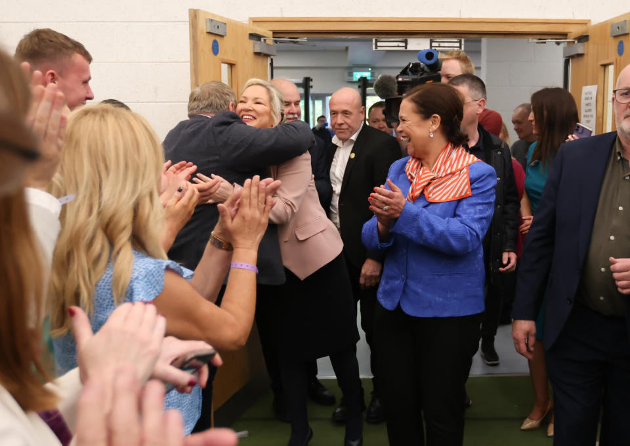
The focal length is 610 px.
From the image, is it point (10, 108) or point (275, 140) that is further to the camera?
point (275, 140)

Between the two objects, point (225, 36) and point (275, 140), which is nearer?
point (275, 140)

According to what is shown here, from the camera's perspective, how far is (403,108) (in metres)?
2.14

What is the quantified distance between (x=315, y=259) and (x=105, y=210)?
1337mm

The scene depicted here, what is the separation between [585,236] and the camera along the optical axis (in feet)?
5.87

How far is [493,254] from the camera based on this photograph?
276cm

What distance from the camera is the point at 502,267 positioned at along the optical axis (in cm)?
284

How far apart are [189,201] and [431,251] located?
0.81 metres

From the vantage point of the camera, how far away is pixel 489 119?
369cm

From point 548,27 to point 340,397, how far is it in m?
2.59

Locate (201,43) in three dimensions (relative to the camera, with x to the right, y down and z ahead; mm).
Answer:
(-527, -828, 2832)

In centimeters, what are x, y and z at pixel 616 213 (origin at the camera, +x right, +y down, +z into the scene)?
(86, -3, 176)

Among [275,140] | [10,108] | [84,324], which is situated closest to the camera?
[10,108]

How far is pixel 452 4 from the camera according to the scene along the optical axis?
3.82m

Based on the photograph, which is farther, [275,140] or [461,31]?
[461,31]

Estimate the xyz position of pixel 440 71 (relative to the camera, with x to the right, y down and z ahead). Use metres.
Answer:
(0.68, -0.83, 3.35)

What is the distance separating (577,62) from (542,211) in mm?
2469

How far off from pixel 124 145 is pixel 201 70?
1692 mm

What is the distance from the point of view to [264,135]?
2.21 meters

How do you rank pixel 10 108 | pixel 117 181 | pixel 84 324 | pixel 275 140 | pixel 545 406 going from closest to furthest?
1. pixel 10 108
2. pixel 84 324
3. pixel 117 181
4. pixel 275 140
5. pixel 545 406

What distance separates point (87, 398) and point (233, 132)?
1.70m

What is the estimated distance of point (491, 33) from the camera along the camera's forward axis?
3.85 meters

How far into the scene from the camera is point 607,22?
3.53 m
